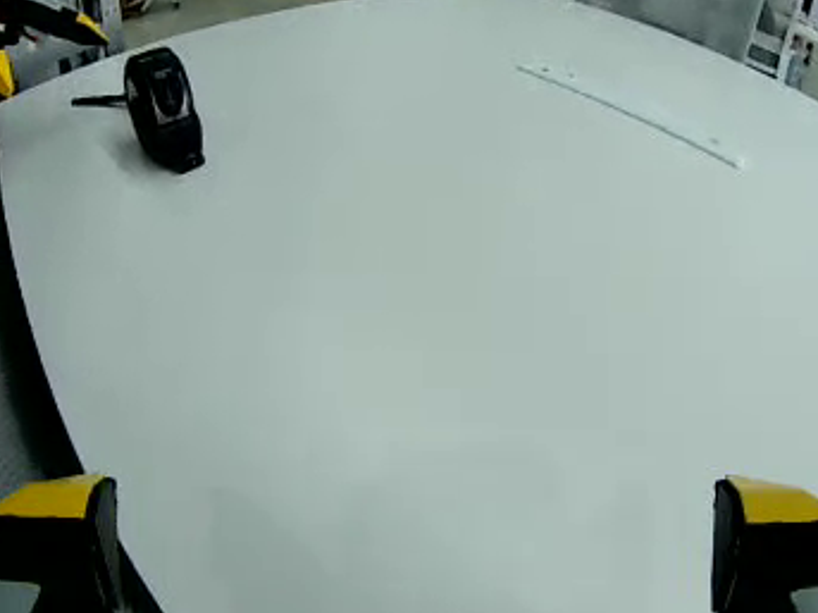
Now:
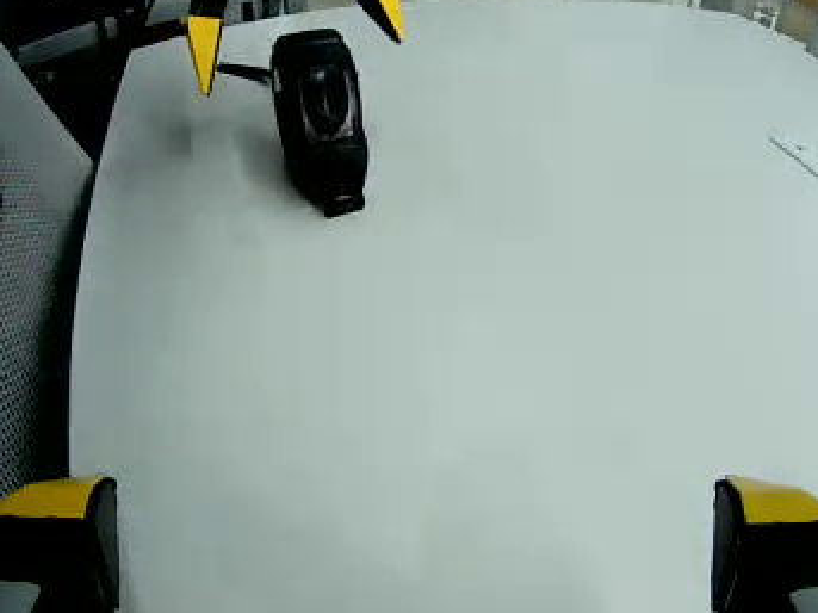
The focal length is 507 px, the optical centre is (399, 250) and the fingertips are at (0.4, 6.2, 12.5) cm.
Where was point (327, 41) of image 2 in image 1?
[162, 55]
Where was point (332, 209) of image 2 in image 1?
[183, 168]
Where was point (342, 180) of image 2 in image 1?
[187, 146]
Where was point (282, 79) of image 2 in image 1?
[135, 85]
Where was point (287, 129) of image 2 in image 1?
[141, 123]
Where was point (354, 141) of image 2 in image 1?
[191, 118]
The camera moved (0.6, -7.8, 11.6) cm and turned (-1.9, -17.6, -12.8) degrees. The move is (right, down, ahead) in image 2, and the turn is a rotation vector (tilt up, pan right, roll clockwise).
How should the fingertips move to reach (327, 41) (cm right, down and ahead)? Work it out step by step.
Same point in image 1: (162, 55)
Lens distortion: too large to triangulate
Depth ≈ 27.8 cm
Right of the camera ≈ -4.2 cm
Down from the camera ≈ -12.2 cm
From the fingertips = (right, down, depth) − fingertips = (-4.2, -12.2, 27.8) − (0.4, 6.2, 12.5) = (-4.6, -18.4, 15.3) cm
Between the fingers? no
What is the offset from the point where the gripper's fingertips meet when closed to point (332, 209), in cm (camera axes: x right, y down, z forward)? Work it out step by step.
Same point in image 1: (183, 168)
Lens distortion: too large to triangulate
Depth ≈ 28.5 cm
Right of the camera = (x − centre x) × depth / focal length = (332 − 399) × 28.5 / 507 = -3.8 cm
Down from the camera = (y − centre y) × depth / focal length = (209 − 250) × 28.5 / 507 = -2.3 cm
From the fingertips = (right, down, depth) − fingertips = (-3.8, -2.3, 28.5) − (0.4, 6.2, 12.5) = (-4.2, -8.5, 16.0) cm
Between the fingers? no
